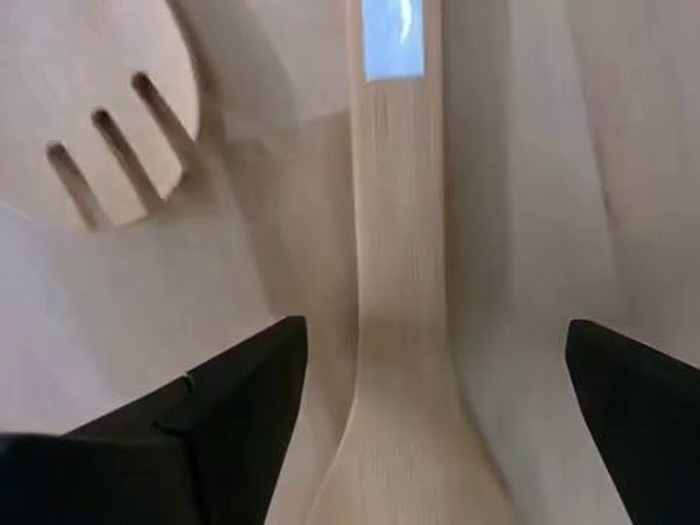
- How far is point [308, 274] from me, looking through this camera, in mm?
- Approximately 116 millimeters
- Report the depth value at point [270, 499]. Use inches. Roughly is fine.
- Approximately 3 inches
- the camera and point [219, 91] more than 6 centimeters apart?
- Yes
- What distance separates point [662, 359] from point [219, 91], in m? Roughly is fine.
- Approximately 0.11 meters
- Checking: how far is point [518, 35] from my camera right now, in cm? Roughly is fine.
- Approximately 10 centimeters
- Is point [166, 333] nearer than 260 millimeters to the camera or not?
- Yes
